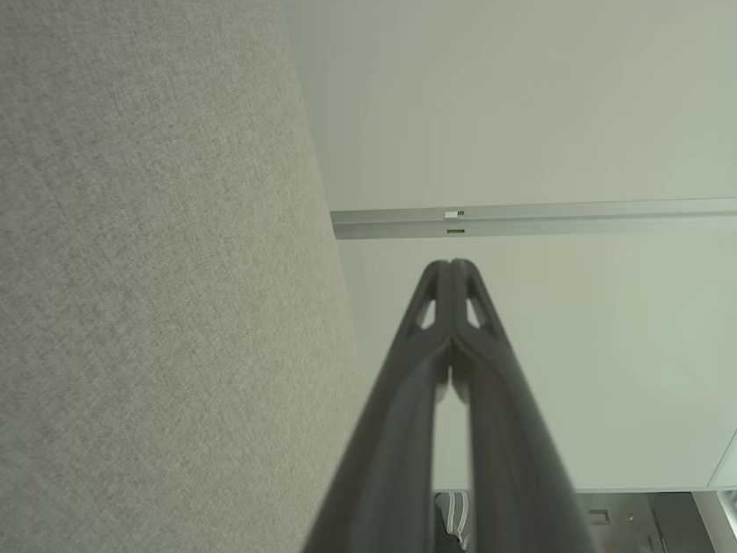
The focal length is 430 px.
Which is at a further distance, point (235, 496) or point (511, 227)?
point (511, 227)

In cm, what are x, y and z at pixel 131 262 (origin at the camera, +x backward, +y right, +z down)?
(-19.1, -9.6, -0.6)

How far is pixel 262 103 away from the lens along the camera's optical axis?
1.001ft

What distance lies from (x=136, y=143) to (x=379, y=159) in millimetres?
520

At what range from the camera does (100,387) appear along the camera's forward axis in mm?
178

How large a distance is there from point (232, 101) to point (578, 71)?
1.657ft

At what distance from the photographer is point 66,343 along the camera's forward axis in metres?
0.163

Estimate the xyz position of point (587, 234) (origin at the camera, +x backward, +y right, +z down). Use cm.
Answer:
(-70.0, 38.4, -7.3)

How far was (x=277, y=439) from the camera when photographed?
0.319m

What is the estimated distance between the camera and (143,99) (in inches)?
7.68

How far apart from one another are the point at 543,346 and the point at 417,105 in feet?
1.830

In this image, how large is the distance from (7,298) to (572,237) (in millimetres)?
736

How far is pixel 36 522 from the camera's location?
155 mm

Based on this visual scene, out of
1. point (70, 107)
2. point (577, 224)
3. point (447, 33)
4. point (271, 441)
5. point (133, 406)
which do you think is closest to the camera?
point (70, 107)

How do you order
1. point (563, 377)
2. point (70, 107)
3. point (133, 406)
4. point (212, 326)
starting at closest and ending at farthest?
point (70, 107)
point (133, 406)
point (212, 326)
point (563, 377)

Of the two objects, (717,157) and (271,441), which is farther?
(717,157)

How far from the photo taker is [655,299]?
758mm

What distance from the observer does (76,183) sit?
0.543 feet

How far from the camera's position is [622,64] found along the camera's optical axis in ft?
1.771

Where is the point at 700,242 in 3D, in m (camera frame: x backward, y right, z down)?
(-0.682, 0.596, -0.059)

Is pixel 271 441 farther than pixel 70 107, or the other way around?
pixel 271 441

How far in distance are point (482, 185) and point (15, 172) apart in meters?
0.620

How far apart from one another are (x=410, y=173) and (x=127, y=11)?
0.531 metres
